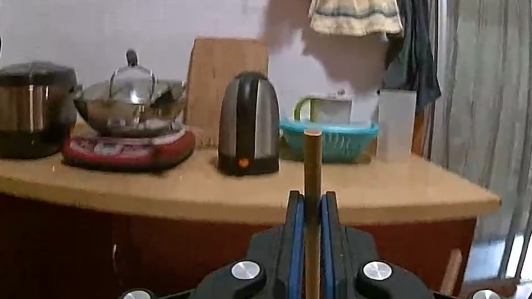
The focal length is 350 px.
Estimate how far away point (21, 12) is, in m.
1.002
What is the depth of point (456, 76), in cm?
153.4
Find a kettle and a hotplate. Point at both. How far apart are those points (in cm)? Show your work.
Kettle: pixel (249, 125), depth ≈ 75.8 cm
Hotplate: pixel (129, 152), depth ≈ 69.9 cm
Offset in the image plane ≈ 27.7 cm
Depth offset = 75.8 - 69.9 = 5.9 cm
Total distance = √(offset in the image plane² + depth offset²) = √(27.7² + 5.9²) = 28.3 cm
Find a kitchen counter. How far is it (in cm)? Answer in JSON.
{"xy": [256, 186], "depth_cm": 70.6}
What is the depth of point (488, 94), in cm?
156.1
